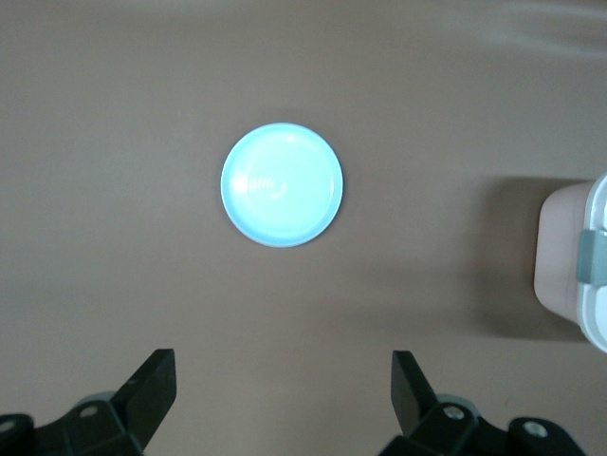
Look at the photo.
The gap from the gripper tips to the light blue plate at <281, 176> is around 43.4 cm.
